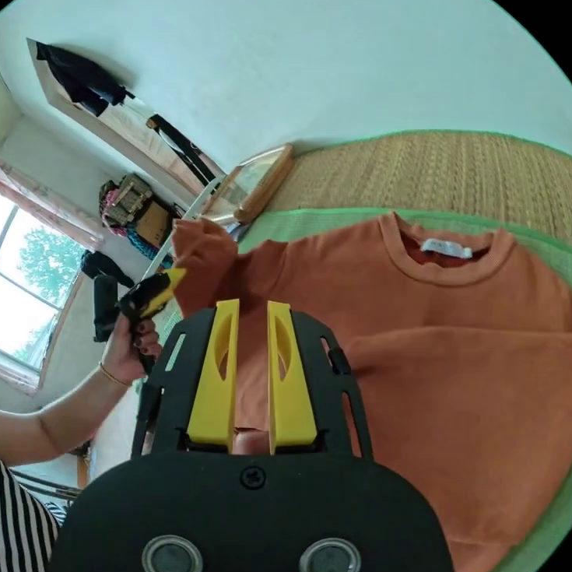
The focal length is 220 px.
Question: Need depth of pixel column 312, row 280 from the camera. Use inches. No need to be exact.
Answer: It's 15 inches away.

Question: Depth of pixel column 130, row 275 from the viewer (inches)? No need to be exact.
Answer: I'd estimate 98 inches.

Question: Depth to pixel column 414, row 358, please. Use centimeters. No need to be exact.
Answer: About 24 centimeters.

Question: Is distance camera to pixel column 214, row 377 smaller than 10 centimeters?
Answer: Yes.

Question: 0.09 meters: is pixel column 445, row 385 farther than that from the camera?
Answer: Yes.

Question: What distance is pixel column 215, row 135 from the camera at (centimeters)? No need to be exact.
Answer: It's about 82 centimeters away.

